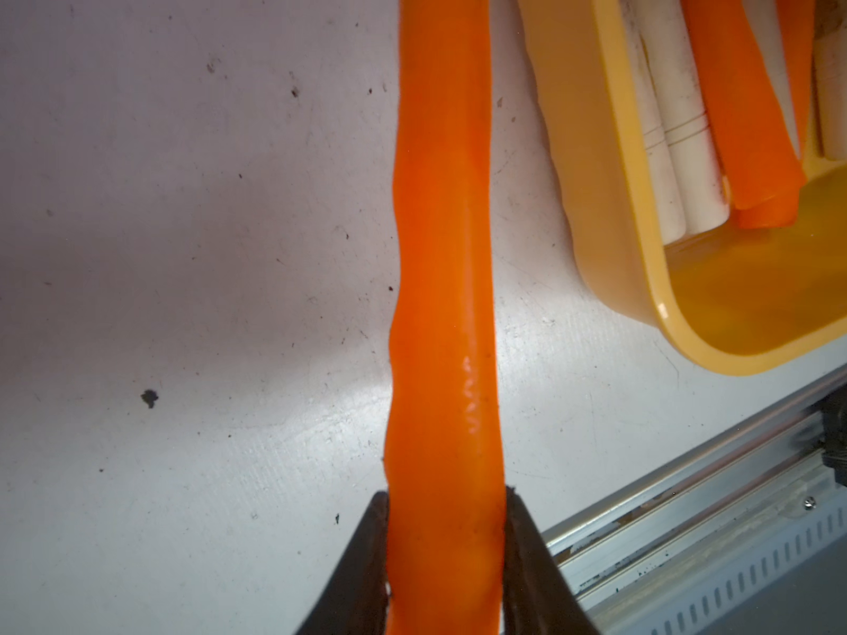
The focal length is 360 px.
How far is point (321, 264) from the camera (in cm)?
15.9
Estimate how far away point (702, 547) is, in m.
0.243
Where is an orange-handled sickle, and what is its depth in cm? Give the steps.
Pixel: (444, 442)
Edges: (393, 318), (493, 316)
Size in pixels = sqrt((493 - 393)**2 + (318 - 316)**2) = 100 px
Physical size ~ 2.0 cm
Depth = focal length * physical size / size in pixels = 360 * 2.0 / 100 = 7.2 cm
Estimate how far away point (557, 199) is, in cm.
17.9
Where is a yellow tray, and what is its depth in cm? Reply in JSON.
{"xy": [744, 296], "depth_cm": 16.8}
